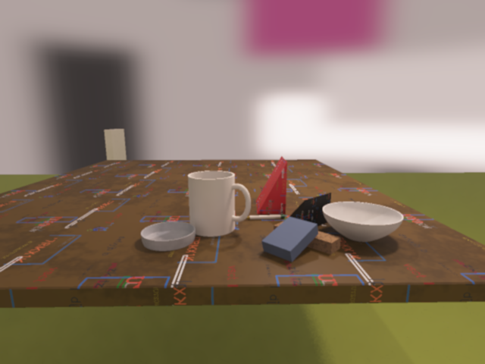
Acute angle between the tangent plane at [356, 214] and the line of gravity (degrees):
41
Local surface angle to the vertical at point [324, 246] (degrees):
1
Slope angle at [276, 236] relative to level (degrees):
17
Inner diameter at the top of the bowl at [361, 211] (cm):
13.2
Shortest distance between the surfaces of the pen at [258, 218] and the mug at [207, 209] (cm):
2.9
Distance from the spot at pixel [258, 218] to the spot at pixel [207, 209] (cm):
14.1
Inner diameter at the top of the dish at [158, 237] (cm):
9.0
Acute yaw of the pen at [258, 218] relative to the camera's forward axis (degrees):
84
